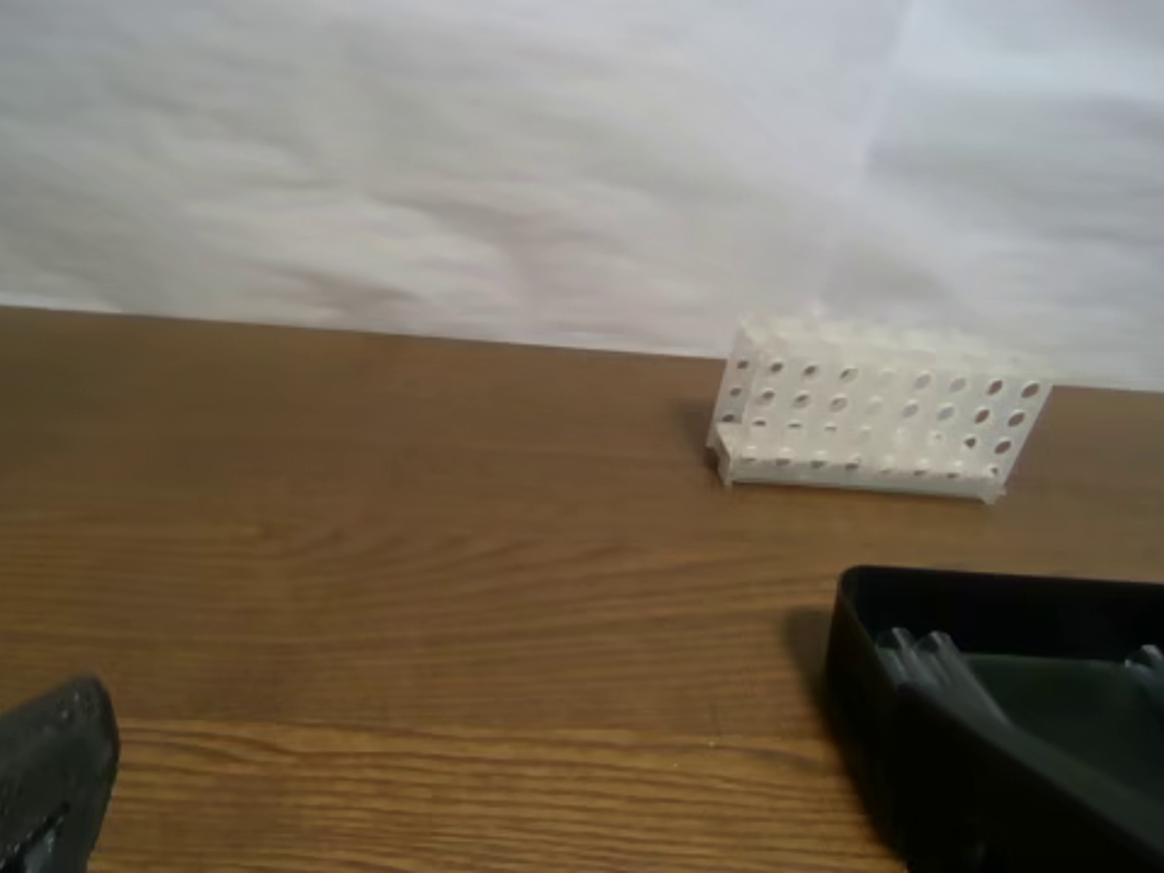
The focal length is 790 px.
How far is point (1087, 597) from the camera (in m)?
0.347
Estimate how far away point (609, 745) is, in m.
0.305
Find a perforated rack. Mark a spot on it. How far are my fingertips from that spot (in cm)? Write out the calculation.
Where the fingertips would meet: at (495, 728), depth ≈ 9.7 cm
Perforated rack: at (857, 408), depth ≈ 46.2 cm
Ahead = object depth - fingertip depth = 46.2 - 9.7 = 36.5 cm
Right of the fingertips ≈ 21.4 cm
Down from the fingertips ≈ -5.4 cm
Total distance = sqrt(ahead^2 + right^2 + down^2) = sqrt(36.5^2 + 21.4^2 + (-5.4)^2) = 42.7 cm
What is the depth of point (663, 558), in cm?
41.1
